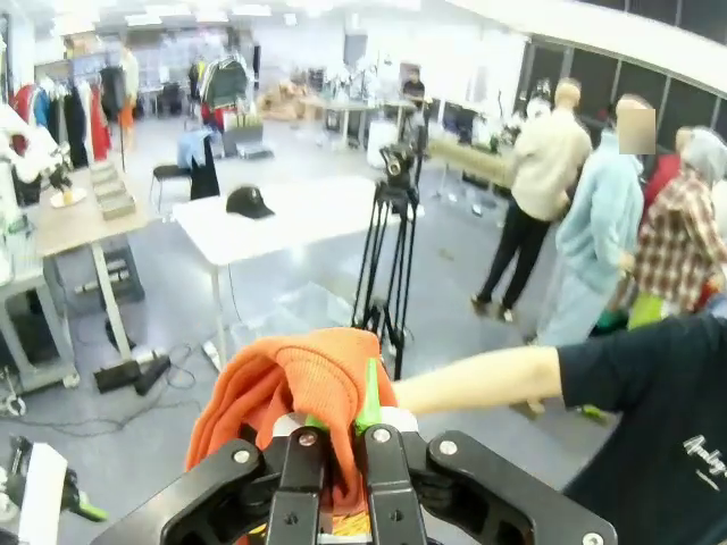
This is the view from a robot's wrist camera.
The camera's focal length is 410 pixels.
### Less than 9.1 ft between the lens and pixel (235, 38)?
Nope

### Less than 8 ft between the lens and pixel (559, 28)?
Nope

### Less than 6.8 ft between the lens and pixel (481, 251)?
Nope

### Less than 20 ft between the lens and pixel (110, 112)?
Yep

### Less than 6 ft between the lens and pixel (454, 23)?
Nope

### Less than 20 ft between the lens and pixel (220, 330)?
Yep

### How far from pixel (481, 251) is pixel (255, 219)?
Close to 8.3 ft.

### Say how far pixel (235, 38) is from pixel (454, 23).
10.5 ft

